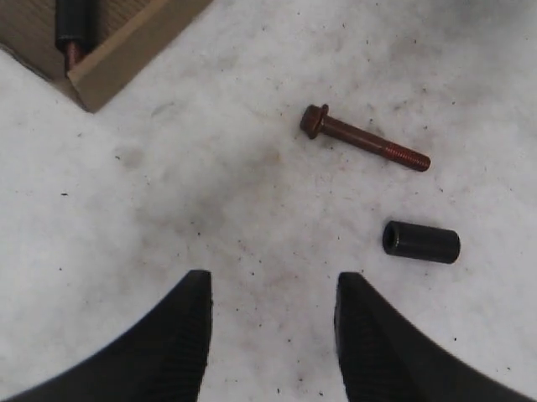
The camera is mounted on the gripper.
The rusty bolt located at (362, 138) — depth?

It's 22.1 cm away.

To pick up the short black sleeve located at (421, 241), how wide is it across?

Around 1.7 cm, I'd say.

